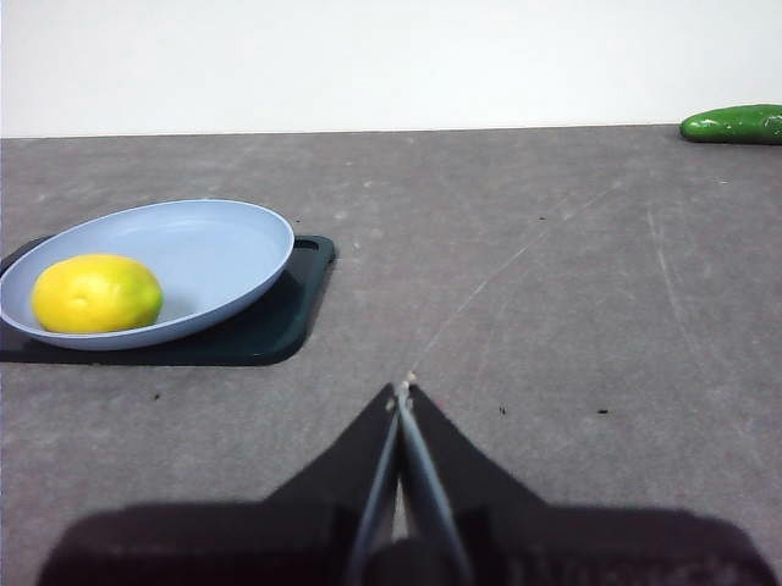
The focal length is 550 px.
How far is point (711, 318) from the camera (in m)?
0.364
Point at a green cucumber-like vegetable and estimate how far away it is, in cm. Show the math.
Position in the image: (737, 122)
Edge pixels: (730, 106), (730, 143)
Apparent span = 143 - 106 = 37 px
Actual span ≈ 4.3 cm
Distance from the camera = focal length × actual span / apparent span = 550 × 4.3 / 37 = 63.9 cm
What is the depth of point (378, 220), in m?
0.519
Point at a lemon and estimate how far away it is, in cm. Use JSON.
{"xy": [97, 293], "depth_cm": 31.8}
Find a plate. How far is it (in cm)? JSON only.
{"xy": [220, 252], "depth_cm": 44.4}
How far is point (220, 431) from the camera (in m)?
0.296
